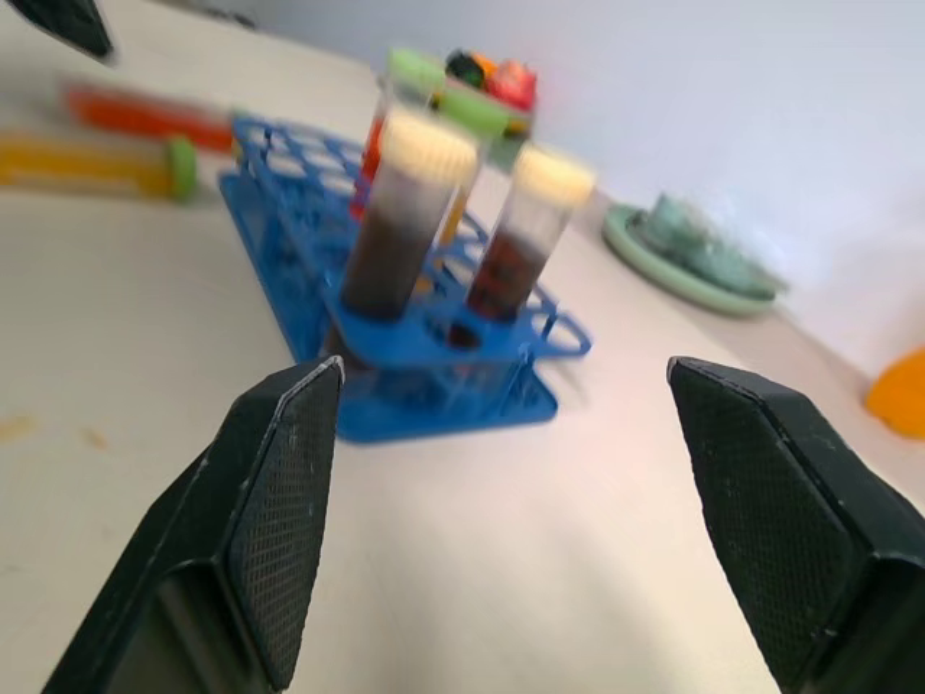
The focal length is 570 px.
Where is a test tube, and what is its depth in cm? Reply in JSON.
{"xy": [551, 187], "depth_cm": 23.1}
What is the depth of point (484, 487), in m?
0.240
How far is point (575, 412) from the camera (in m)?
0.313
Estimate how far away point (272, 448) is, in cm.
6.8
